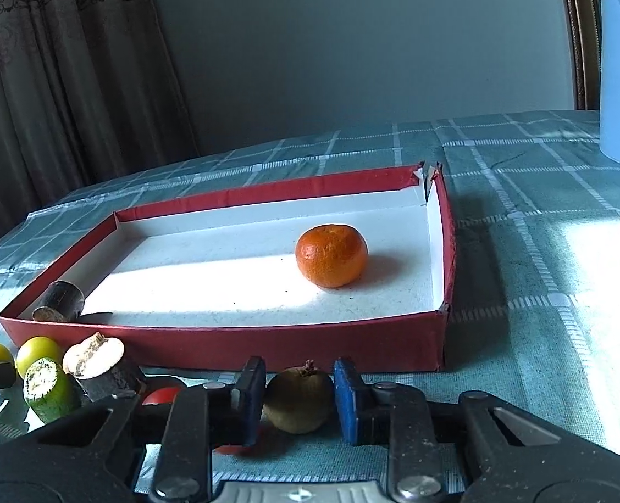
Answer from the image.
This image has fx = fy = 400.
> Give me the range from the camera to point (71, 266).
335 mm
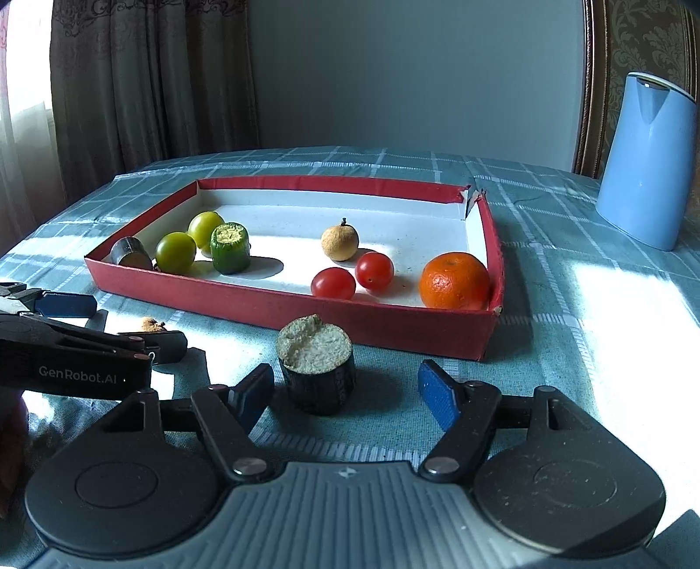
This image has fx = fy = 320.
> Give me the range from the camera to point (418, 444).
126 mm
